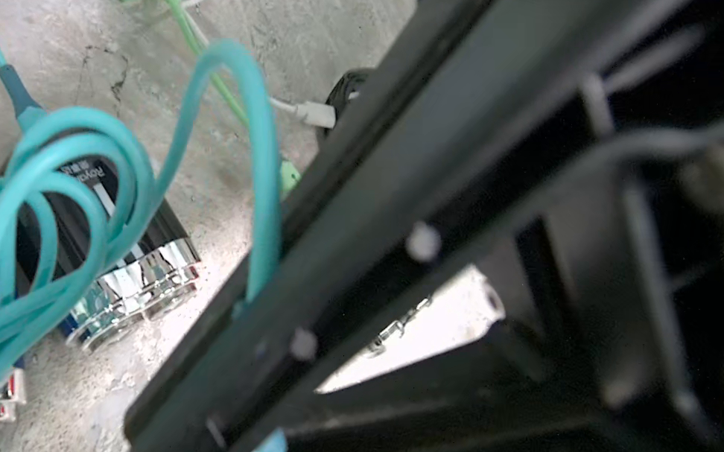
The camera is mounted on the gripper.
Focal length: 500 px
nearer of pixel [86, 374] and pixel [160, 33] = pixel [86, 374]
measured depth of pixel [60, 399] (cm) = 14.8
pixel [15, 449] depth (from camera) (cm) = 13.4
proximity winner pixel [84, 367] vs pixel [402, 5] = pixel [84, 367]
